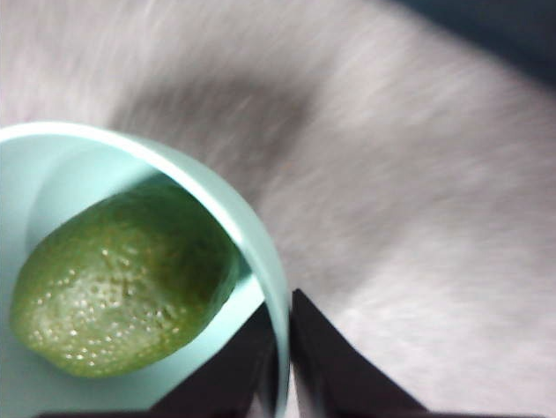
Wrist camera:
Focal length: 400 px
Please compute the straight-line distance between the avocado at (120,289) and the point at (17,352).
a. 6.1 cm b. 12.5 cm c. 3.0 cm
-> a
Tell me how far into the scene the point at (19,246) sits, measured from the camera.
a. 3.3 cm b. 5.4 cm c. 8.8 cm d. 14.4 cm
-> d
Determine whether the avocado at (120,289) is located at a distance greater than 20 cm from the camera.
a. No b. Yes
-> a
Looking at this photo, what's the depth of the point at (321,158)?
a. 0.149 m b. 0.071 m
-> a
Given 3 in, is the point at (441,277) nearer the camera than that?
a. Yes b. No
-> b
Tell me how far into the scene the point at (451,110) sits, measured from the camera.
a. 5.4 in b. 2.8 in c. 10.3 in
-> a
